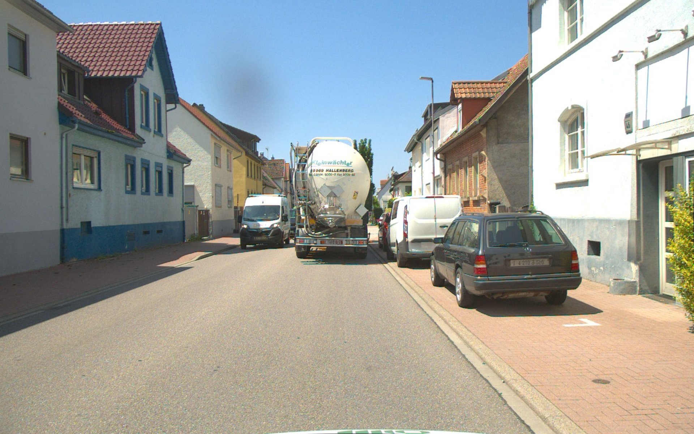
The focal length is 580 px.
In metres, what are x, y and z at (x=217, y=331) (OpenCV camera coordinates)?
(-1.79, 1.48, 7.68)

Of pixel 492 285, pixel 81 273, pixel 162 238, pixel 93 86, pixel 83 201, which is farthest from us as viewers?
pixel 162 238

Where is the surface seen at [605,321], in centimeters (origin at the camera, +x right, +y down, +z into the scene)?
(345, 140, 796)

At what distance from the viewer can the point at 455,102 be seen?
27.0 m

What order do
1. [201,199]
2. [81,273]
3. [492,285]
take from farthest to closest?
[201,199] > [81,273] > [492,285]

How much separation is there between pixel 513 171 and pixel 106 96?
16649 millimetres

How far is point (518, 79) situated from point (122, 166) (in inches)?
600

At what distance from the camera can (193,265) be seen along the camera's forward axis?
18972mm

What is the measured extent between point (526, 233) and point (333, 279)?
218 inches

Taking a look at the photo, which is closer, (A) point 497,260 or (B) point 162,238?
(A) point 497,260

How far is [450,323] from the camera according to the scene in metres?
8.36

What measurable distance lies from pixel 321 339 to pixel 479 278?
2760 mm

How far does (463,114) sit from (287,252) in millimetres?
9763

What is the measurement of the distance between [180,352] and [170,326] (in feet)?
5.82

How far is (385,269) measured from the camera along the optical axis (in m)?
16.6

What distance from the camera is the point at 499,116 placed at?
21240 mm

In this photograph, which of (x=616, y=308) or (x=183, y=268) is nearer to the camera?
(x=616, y=308)

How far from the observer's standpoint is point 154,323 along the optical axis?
833 centimetres

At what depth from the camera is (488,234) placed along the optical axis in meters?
8.81

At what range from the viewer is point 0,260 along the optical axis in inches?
572

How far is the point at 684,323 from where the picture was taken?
7.65m

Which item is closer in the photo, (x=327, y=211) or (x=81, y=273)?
(x=81, y=273)

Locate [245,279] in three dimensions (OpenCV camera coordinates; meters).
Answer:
(-2.57, 1.50, 13.95)
